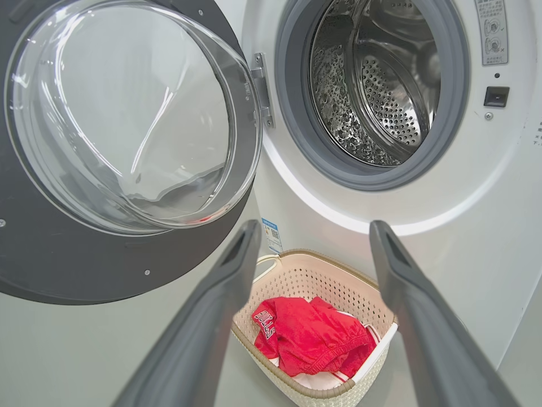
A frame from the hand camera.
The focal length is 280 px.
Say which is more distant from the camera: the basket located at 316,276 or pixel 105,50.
Probably the basket located at 316,276.
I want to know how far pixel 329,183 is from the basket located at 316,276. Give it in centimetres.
Looks like 21.0 cm.
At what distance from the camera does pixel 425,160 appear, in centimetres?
36.7 cm.
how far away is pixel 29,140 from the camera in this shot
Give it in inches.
I'd say 11.1 in.
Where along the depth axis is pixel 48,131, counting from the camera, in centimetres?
The depth is 28.8 cm.
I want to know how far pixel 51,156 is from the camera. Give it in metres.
I'd say 0.294 m.
